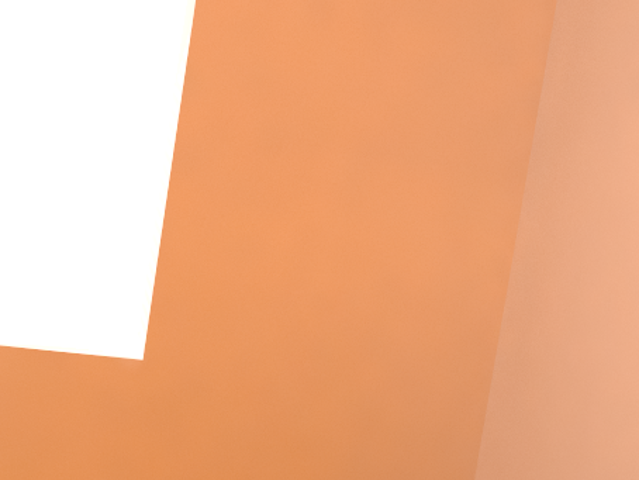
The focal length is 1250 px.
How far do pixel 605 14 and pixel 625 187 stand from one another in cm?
55

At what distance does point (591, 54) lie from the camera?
3733 mm

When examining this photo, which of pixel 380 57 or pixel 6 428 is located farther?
pixel 380 57

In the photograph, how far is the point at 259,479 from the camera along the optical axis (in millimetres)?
3726

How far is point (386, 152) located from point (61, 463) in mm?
1327

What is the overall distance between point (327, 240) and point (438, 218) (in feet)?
1.22

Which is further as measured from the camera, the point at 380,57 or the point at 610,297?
the point at 380,57

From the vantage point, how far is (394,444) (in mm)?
3883

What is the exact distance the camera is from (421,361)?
3.89 meters

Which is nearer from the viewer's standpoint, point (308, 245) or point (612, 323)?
point (612, 323)

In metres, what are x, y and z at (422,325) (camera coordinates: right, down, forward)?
(0.32, 0.27, 3.88)

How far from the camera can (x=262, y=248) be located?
3.66 meters

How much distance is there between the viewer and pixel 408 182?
3.82m

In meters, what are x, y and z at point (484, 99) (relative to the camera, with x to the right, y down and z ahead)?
(0.50, -0.43, 3.89)

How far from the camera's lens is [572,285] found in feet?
12.0

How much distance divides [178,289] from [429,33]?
1081 mm

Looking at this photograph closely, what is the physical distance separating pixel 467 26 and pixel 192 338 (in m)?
1.26

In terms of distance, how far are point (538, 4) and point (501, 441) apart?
1.35 m

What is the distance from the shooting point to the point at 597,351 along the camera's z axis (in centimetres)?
350

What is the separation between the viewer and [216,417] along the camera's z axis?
366 cm

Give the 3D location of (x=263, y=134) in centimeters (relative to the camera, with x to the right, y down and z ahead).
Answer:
(-16, -31, 363)
